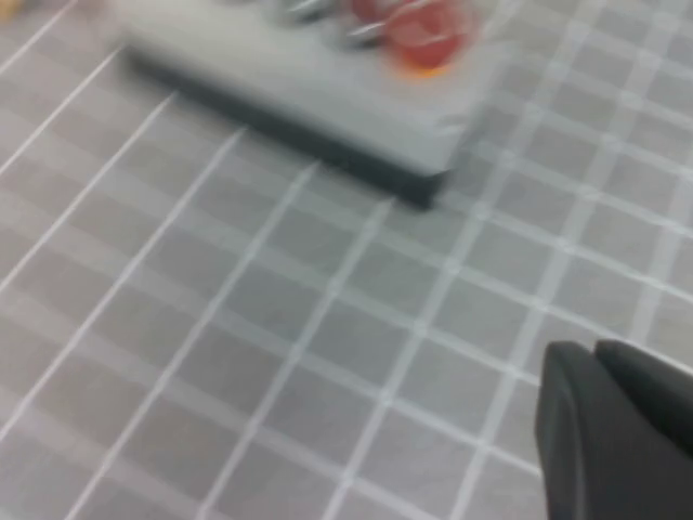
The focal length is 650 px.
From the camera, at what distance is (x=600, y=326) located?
12.91 inches

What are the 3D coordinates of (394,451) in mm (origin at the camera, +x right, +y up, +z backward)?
(25, -83, -294)

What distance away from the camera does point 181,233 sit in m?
0.350

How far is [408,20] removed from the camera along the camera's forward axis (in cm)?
30.7

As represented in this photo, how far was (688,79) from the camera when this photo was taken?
0.413 m

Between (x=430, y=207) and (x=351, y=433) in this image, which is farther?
(x=430, y=207)

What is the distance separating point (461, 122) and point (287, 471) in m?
0.179

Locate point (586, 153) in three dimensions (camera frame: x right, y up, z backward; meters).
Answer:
(0.144, 0.066, -0.383)

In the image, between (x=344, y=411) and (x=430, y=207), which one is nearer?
(x=344, y=411)

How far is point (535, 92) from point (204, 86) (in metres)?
0.200

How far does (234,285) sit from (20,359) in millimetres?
106

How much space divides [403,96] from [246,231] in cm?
10.9

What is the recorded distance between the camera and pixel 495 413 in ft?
0.998

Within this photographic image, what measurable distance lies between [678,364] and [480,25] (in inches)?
9.63

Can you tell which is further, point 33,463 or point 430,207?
point 430,207

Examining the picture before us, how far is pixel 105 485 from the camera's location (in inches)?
11.22

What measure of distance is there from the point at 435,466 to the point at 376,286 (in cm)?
9.4

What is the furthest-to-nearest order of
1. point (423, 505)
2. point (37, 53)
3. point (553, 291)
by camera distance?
point (37, 53)
point (553, 291)
point (423, 505)

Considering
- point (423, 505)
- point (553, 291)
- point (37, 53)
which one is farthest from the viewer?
point (37, 53)

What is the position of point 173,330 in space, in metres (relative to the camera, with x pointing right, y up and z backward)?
(-0.081, -0.031, -0.322)

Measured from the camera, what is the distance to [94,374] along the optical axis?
0.310 m

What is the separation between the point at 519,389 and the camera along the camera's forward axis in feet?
1.018

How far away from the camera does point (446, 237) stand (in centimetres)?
35.2
